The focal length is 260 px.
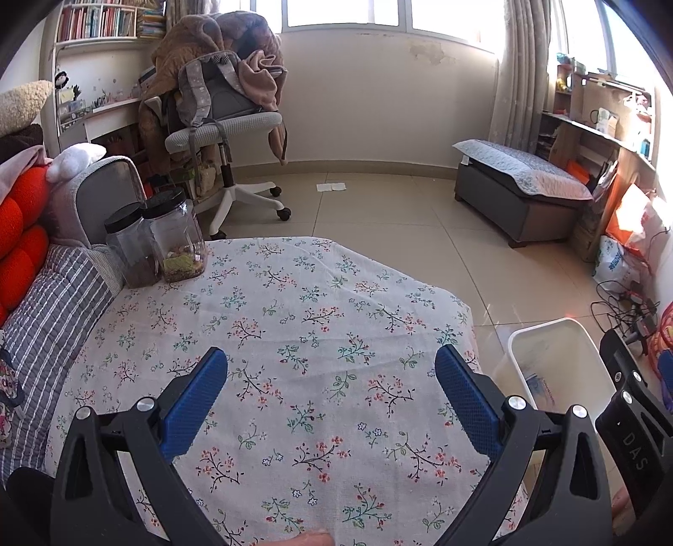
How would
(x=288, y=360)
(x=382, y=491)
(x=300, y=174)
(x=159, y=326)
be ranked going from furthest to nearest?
(x=300, y=174) → (x=159, y=326) → (x=288, y=360) → (x=382, y=491)

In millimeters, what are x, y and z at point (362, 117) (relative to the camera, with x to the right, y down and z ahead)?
(204, -1068, 1474)

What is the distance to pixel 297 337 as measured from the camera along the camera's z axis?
34.9 cm

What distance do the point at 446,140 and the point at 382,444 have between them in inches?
73.80

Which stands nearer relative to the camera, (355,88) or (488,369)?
(488,369)

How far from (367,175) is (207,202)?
1.057m

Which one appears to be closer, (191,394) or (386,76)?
(191,394)

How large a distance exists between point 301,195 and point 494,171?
1.029 m

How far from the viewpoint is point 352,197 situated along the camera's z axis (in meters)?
1.364

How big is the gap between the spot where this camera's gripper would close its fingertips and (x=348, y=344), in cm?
21.2

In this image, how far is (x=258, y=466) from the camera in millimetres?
212

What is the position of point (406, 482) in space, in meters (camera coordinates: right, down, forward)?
(0.074, 0.203, 0.190)

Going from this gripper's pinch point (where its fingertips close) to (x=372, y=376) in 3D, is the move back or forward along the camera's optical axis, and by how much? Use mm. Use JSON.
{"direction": "forward", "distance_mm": 162}

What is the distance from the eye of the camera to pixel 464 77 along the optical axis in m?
1.171

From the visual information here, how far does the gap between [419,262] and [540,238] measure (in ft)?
2.332

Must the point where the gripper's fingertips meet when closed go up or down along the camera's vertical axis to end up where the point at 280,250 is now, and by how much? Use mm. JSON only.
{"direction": "up", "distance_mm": 90}

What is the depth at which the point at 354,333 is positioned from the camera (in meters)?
0.350

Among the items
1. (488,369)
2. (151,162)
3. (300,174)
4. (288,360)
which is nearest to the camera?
(288,360)

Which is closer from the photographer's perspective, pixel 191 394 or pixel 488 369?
pixel 191 394

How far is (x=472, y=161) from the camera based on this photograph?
1.139m

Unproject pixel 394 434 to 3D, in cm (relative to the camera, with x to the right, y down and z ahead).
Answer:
(6.7, 16.7, 23.5)

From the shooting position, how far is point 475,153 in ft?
3.513

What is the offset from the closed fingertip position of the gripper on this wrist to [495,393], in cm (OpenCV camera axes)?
(5.7, 0.5, -6.1)

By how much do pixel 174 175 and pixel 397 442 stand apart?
1778mm

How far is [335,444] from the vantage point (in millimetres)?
232

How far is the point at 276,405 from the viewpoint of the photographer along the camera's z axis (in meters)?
0.273

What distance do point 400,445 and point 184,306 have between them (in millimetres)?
391
